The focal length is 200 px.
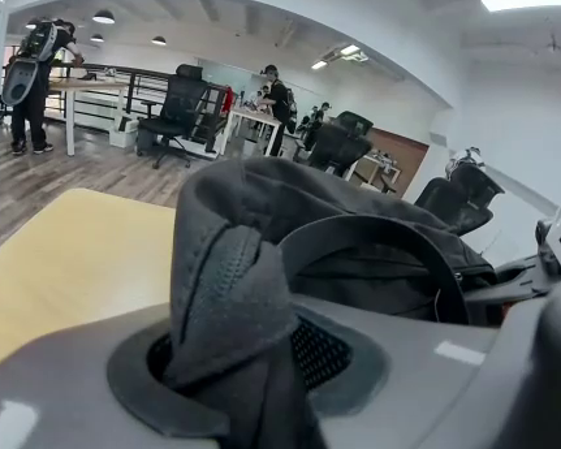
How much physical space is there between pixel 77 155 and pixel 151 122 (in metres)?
0.954

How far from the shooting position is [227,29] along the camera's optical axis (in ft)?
12.708

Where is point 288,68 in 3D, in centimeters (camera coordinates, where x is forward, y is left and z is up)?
(484.2, -39.6, 462.4)

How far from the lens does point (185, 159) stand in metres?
2.244

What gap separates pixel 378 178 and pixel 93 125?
5.999 m

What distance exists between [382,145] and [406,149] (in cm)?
81.8

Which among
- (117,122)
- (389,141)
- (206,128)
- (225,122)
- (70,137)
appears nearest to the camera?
(70,137)

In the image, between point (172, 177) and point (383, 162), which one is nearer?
point (172, 177)

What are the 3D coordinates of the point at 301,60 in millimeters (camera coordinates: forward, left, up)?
(4771, -811, 4864)

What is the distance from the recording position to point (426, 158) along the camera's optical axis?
328.6cm

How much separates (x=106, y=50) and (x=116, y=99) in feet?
16.122

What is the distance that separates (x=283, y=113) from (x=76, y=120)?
3.539m

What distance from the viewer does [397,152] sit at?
13.780 feet

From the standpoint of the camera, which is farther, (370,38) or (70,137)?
(370,38)

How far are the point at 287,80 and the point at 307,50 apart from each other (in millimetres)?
1154

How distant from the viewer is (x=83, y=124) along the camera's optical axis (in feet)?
6.113

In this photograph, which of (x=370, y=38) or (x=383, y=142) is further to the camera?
(x=383, y=142)

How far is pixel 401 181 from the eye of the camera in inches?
159.48

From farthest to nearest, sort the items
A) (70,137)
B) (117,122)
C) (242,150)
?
(242,150) > (117,122) > (70,137)

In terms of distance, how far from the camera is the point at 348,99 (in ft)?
18.186

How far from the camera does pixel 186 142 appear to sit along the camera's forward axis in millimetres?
2556

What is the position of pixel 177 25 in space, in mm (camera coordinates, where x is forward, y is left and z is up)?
(3453, 2746, 5742)

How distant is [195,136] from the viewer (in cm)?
254.7
